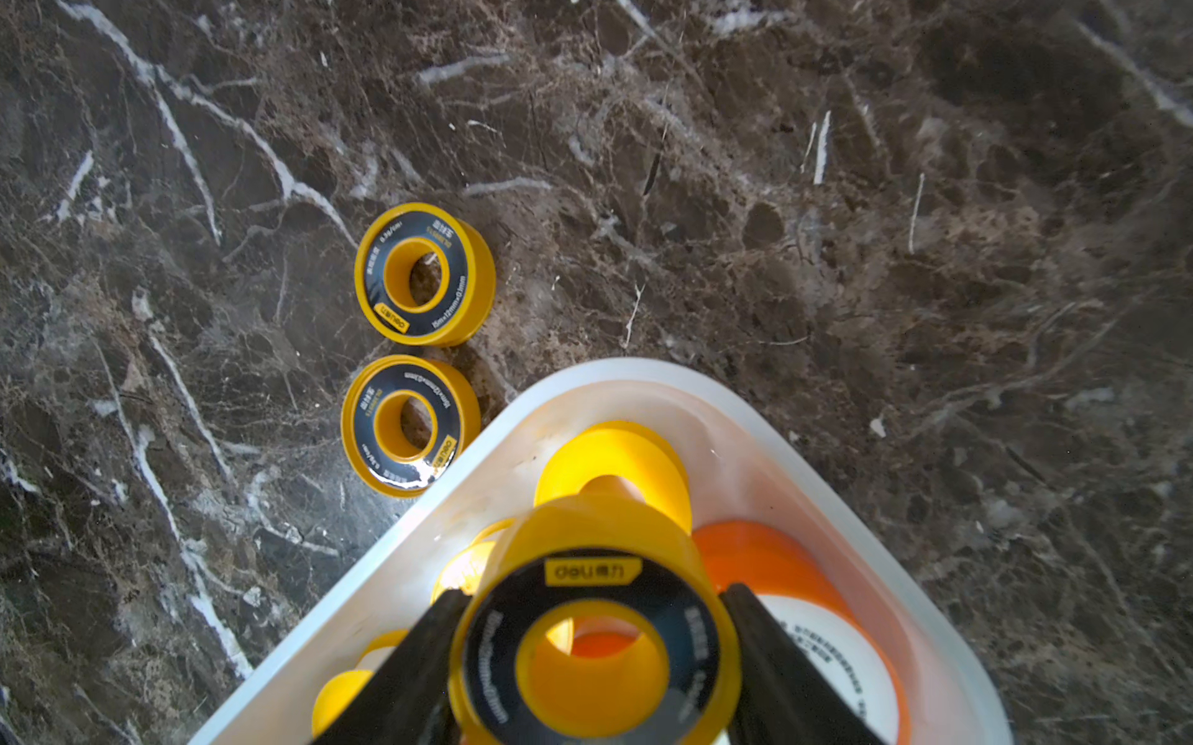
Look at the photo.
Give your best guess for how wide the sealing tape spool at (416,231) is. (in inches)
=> about 2.3 inches
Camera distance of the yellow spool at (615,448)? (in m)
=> about 0.151 meters
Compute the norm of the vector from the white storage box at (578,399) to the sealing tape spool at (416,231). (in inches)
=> about 4.1 inches
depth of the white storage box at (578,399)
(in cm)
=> about 12.4 centimeters
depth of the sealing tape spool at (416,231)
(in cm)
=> about 17.1 centimeters
